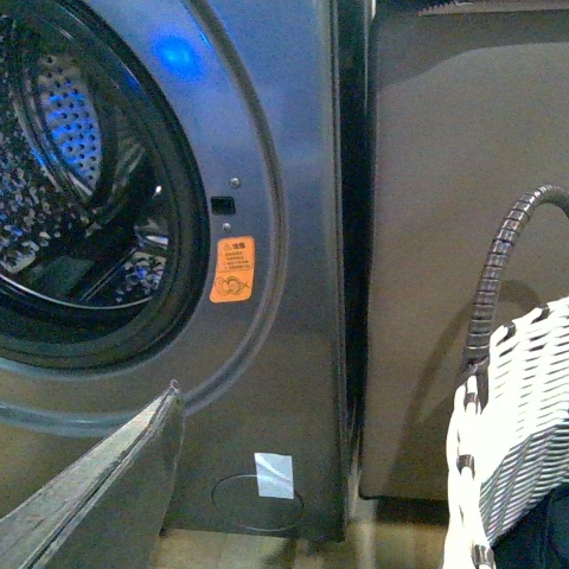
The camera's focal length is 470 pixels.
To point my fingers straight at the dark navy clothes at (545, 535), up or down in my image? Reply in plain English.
Go down.

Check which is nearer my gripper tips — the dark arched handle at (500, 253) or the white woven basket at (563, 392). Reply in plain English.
Pretty sure it's the dark arched handle.

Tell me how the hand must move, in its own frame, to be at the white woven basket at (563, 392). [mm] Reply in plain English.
Measured from the fingertips in the tool frame, the white woven basket at (563, 392) lies 170 millimetres to the right, 175 millimetres down and 192 millimetres forward.

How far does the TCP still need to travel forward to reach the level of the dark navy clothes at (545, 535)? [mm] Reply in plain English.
Roughly 174 millimetres.

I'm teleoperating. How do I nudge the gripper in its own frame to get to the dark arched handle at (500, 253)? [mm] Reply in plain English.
Shift 80 millimetres to the right, 33 millimetres down and 140 millimetres forward.

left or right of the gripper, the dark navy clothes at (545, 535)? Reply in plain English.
Right, I think.

